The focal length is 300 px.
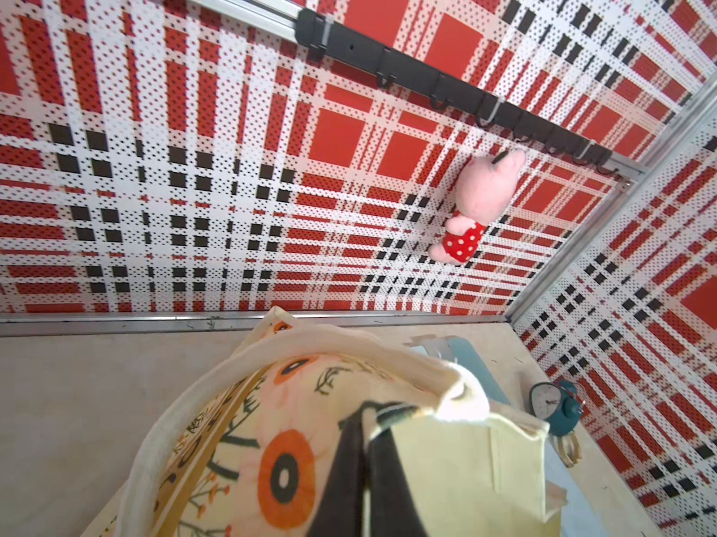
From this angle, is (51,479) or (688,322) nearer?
(51,479)

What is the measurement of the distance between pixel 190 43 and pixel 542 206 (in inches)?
27.21

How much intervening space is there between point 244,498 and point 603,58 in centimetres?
67.4

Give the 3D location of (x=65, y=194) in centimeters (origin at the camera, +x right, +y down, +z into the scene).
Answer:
(-36.3, -8.6, 38.1)

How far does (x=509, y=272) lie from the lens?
0.81 m

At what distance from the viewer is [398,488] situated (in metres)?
0.07

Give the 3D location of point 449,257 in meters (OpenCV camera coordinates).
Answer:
(0.163, -0.018, 0.533)

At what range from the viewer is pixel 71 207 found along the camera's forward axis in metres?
0.39

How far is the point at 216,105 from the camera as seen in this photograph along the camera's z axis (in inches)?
14.30

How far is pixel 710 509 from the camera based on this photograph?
21.89 inches

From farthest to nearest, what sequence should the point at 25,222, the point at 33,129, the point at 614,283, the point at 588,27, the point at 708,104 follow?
1. the point at 614,283
2. the point at 708,104
3. the point at 588,27
4. the point at 25,222
5. the point at 33,129

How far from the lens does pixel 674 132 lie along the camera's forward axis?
60.6 centimetres

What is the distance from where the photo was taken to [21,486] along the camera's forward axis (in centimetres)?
32.9

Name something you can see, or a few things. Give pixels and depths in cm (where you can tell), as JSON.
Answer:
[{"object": "bag", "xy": [465, 464]}, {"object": "teal alarm clock", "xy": [553, 408], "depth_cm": 60.5}]

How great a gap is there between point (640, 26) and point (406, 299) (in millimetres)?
609

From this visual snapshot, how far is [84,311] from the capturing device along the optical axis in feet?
1.65

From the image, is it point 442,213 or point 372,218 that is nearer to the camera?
point 372,218

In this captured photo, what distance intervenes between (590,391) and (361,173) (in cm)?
75.5
